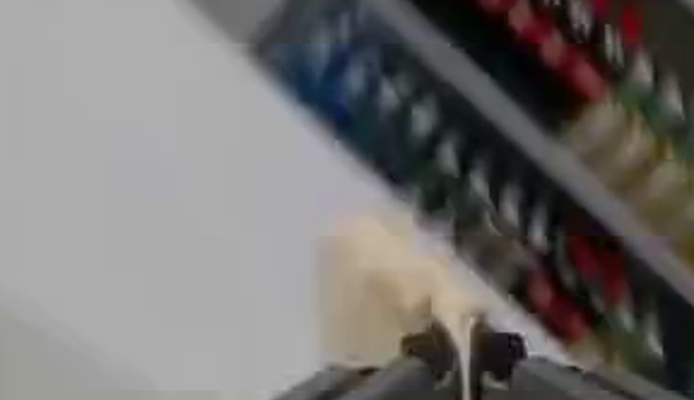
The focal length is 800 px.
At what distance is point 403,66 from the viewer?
151.7cm

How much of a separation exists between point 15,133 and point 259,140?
0.181 m

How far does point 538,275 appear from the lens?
139.6 centimetres

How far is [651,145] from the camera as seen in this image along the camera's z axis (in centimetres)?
128.7

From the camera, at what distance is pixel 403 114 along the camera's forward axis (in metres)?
1.369

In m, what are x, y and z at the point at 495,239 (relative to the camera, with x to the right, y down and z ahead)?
(0.263, 0.068, 1.388)

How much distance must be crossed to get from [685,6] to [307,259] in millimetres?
1227

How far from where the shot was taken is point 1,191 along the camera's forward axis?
1.221 ft

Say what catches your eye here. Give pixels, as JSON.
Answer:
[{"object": "shirt", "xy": [389, 283]}]

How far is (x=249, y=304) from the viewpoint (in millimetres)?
429

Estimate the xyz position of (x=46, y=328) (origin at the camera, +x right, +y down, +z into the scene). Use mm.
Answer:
(-120, 52, 337)

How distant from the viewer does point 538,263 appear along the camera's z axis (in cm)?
138.9

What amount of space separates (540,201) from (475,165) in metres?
0.162

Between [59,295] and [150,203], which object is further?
[150,203]

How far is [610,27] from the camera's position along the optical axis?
1263mm

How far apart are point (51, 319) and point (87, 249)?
48 mm

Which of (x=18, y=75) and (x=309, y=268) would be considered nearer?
(x=18, y=75)

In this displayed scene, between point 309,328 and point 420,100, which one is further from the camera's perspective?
point 420,100
